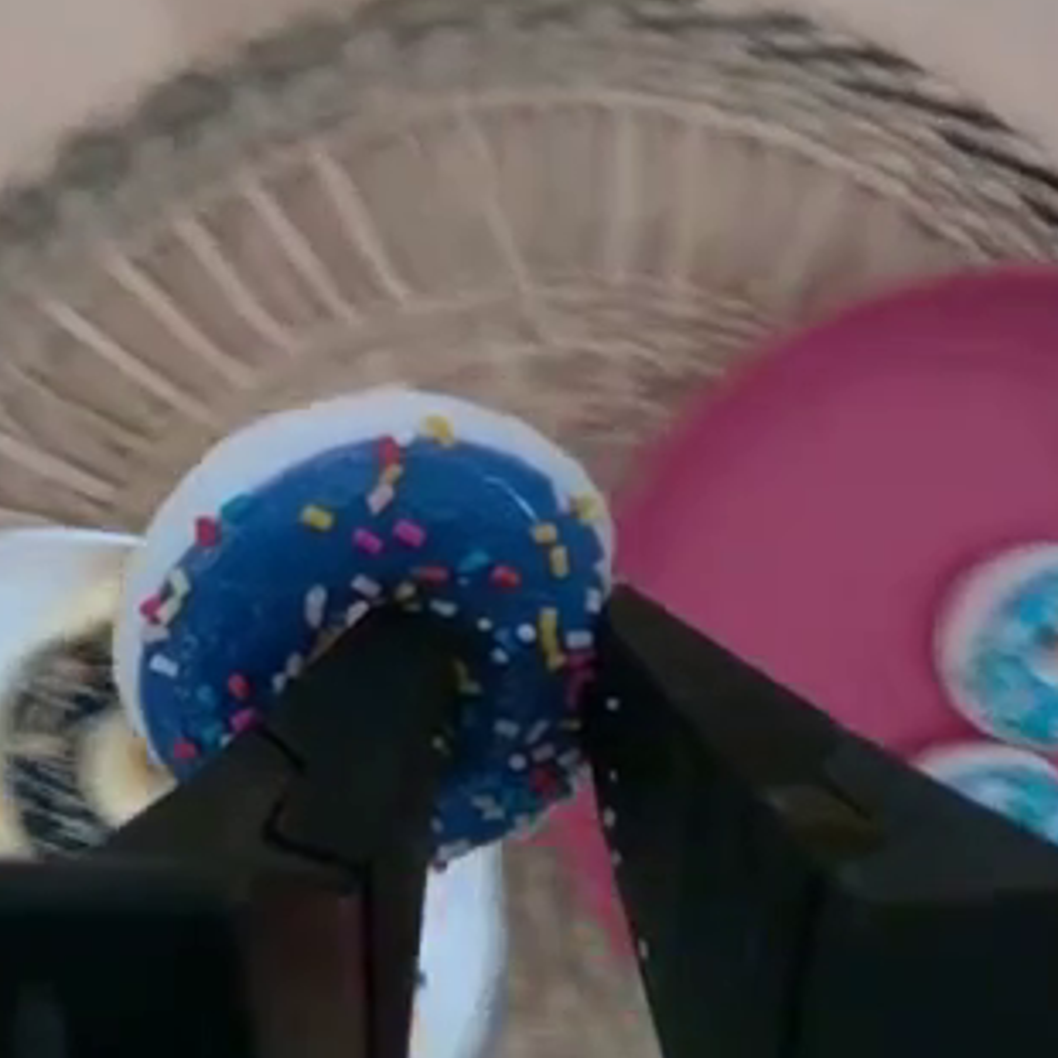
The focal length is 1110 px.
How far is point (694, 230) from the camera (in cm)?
25.6
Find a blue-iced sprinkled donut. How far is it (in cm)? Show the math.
Position in the image: (1056, 643)
Edge pixels: (1054, 547), (1054, 749)
Apparent size = 749 - 547 = 202 px
True size: about 4.8 cm
Distance = focal length * true size / apparent size = 1110 * 4.8 / 202 = 26.4 cm
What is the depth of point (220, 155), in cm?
24.5
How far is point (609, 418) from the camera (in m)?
0.261
